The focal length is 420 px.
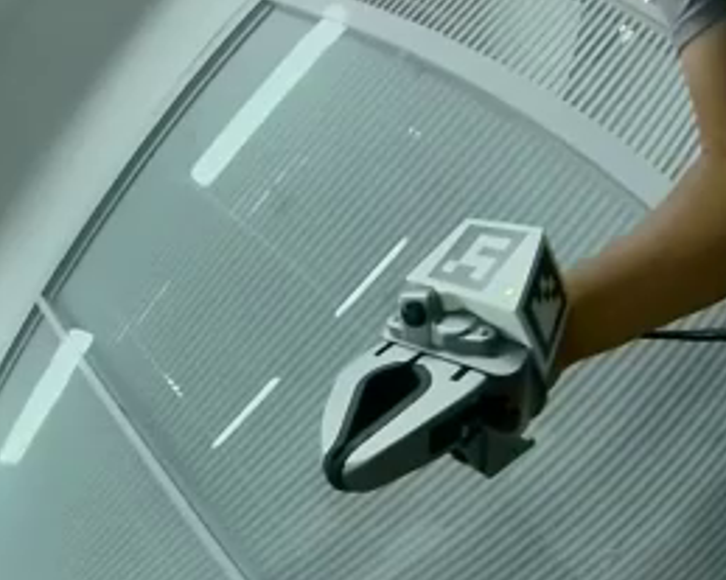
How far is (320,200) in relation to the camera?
3.406ft

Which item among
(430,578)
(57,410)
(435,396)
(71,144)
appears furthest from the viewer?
(71,144)

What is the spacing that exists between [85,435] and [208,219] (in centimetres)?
73.1

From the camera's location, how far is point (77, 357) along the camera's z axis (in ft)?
3.480

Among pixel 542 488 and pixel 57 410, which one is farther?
pixel 57 410

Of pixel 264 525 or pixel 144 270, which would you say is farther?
pixel 144 270

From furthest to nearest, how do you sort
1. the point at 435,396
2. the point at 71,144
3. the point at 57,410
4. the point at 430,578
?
the point at 71,144 → the point at 57,410 → the point at 430,578 → the point at 435,396

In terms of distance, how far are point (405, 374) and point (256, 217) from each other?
2.898 ft

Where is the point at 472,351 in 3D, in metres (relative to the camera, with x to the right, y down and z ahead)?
(0.062, 0.033, 0.251)

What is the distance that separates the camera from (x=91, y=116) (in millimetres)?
1279

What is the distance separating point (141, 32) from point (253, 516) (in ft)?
5.313

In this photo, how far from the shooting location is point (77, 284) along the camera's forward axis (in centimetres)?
113.6

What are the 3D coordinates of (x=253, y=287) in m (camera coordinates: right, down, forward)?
(-0.258, -0.013, 1.020)

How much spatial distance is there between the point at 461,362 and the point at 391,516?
2.368 feet

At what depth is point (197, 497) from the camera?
2.964ft

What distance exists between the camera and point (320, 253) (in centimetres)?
100.6

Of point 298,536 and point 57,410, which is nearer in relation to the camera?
point 298,536

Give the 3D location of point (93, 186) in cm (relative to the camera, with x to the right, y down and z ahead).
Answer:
(-81.5, -38.1, 119.4)

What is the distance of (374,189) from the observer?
3.340 feet

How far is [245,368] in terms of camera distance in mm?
972

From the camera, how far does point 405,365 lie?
0.259m

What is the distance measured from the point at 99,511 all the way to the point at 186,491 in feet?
1.081

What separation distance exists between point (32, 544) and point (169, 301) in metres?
0.992
